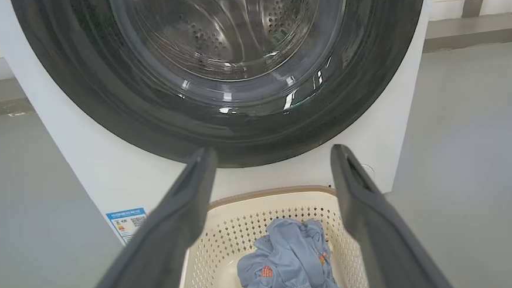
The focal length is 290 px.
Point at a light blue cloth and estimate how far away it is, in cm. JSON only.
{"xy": [298, 278], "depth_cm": 40.6}
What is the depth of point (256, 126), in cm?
43.3
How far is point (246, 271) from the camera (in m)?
0.438
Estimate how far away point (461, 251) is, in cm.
53.0
